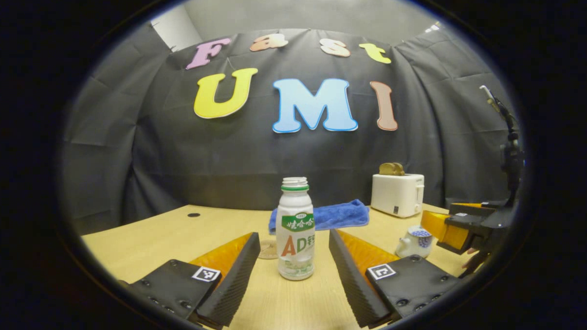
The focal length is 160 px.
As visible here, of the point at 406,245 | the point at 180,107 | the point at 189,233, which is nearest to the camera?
the point at 406,245

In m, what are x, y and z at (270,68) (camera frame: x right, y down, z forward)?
(-0.115, -0.562, 0.645)

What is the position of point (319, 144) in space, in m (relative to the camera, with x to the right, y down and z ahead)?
(0.111, -0.101, 0.648)

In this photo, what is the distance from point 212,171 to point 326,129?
1.827 ft

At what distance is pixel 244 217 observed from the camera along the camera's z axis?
572mm

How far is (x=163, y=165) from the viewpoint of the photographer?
0.621 metres

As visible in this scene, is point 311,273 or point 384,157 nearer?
point 311,273

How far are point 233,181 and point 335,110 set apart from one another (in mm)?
587

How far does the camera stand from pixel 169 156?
2.041ft

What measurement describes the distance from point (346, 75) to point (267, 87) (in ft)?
1.395

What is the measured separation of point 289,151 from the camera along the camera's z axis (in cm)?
64.3

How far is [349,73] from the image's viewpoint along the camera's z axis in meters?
0.667

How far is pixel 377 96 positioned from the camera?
674 millimetres

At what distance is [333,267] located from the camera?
232 millimetres

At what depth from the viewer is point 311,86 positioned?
651mm

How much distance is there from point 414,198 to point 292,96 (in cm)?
69.4

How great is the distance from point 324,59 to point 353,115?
0.422m

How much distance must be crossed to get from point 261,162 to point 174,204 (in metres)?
0.597

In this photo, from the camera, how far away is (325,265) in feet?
0.797

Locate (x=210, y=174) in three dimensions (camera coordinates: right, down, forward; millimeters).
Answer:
(-384, 48, 646)

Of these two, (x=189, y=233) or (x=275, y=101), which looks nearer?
(x=189, y=233)

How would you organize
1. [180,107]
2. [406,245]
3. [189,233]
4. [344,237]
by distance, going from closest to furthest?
[344,237], [406,245], [189,233], [180,107]

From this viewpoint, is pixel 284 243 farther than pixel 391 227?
No
